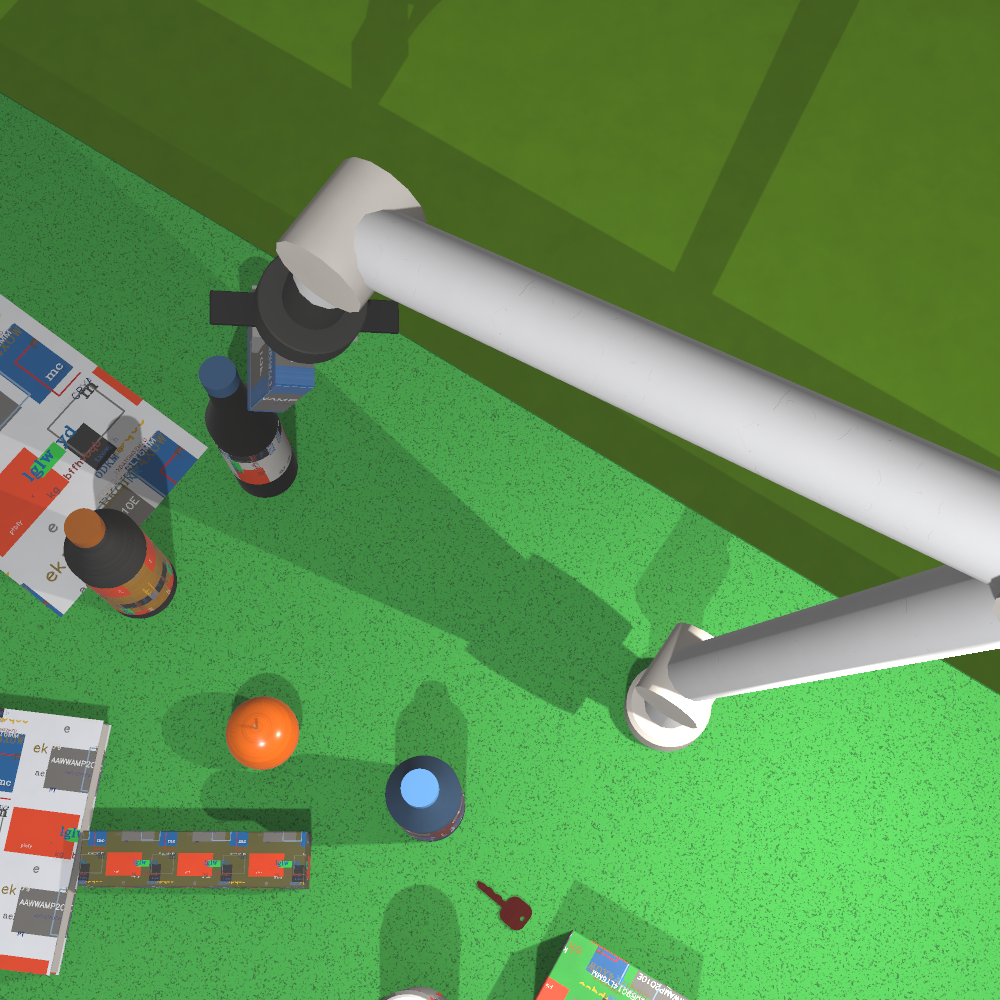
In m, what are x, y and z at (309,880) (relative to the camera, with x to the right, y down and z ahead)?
(-0.167, 0.333, 1.209)

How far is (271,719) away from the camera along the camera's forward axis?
119.8 centimetres

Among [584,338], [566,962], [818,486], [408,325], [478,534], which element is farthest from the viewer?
[408,325]

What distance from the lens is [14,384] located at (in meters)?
1.360

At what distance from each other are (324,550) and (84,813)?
1.035 feet

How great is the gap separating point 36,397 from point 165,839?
459mm

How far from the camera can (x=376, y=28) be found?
102.75 inches

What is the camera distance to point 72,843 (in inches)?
47.14

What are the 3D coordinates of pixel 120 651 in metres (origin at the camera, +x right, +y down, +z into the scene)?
(-0.350, 0.140, 1.276)

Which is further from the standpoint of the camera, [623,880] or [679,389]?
[623,880]

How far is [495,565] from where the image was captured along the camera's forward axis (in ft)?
4.256

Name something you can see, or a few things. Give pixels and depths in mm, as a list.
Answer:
- box (195, 859): 1181 mm

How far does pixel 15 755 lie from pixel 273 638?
0.246 meters

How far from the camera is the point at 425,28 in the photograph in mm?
2609

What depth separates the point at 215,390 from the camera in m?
1.107

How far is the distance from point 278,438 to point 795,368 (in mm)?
1365

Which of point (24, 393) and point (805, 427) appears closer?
point (805, 427)

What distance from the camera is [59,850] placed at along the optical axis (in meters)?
1.196
